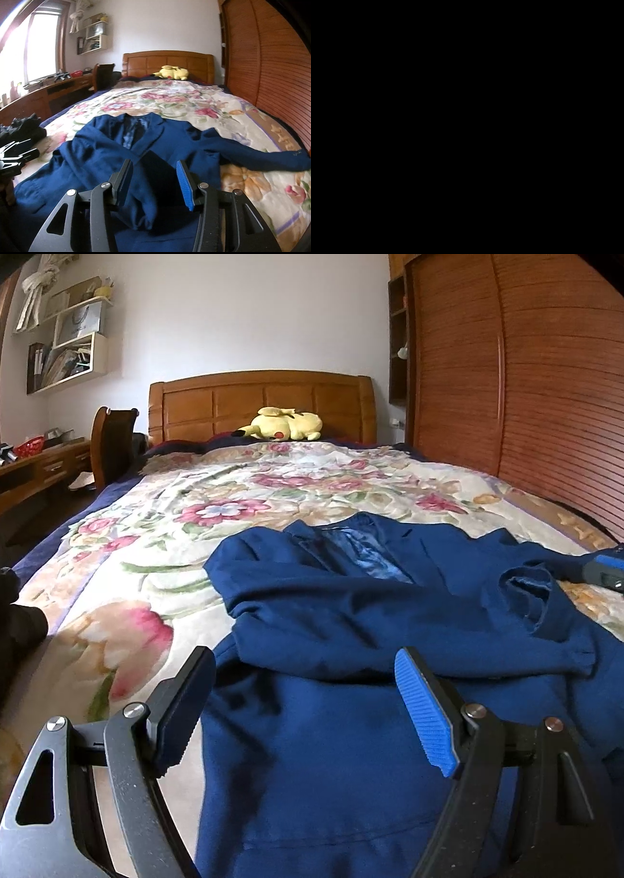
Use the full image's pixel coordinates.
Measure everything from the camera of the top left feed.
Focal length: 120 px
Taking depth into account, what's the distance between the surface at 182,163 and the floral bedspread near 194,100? Somewhere around 30.0 inches.
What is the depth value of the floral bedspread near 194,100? Estimated at 30.6 inches.
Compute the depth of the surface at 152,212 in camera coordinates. 5.0 inches.
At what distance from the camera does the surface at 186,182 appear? 3.0 inches.
